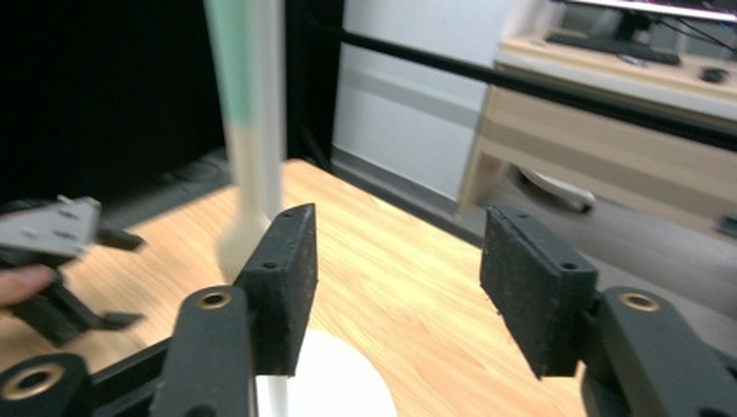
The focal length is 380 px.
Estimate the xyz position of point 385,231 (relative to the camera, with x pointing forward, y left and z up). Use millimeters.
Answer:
(595, -27, -38)

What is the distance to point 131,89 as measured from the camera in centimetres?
134.7

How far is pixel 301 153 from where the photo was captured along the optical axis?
1.671 metres

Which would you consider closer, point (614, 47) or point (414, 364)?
point (414, 364)

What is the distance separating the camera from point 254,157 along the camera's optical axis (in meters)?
0.163

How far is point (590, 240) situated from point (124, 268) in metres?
1.624

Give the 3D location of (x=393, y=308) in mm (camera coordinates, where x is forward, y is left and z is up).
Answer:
(472, -32, -125)

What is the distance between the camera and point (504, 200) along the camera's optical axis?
1.741 m

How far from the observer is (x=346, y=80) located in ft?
5.782

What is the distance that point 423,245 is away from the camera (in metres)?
0.578

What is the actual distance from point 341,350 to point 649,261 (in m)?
1.553

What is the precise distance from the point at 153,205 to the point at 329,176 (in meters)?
1.142

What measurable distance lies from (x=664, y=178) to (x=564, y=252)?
1355mm

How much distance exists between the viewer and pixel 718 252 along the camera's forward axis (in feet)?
5.110

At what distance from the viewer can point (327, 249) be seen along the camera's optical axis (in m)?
0.549

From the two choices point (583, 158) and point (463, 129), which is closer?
point (583, 158)

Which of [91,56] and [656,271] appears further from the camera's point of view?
[656,271]

